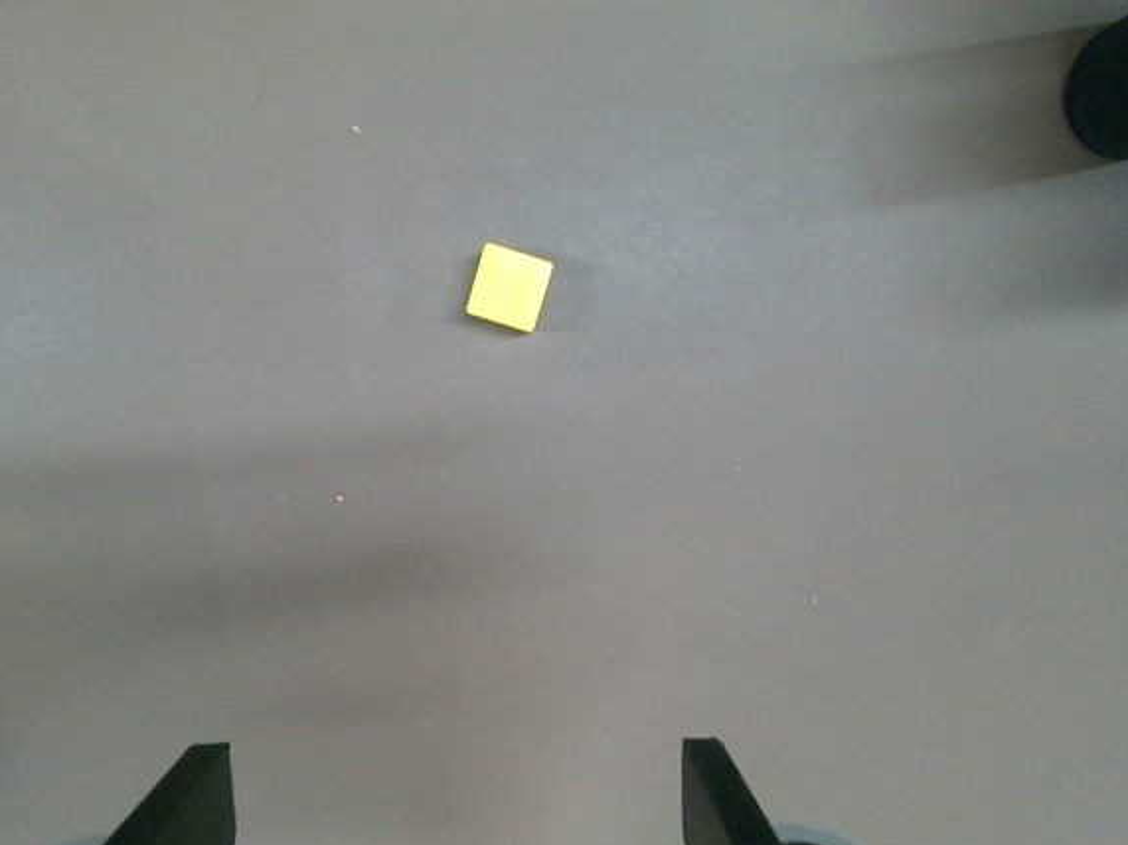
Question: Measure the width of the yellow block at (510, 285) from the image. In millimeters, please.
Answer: Something like 48 mm.

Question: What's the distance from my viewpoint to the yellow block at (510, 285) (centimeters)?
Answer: Its depth is about 53.0 cm.

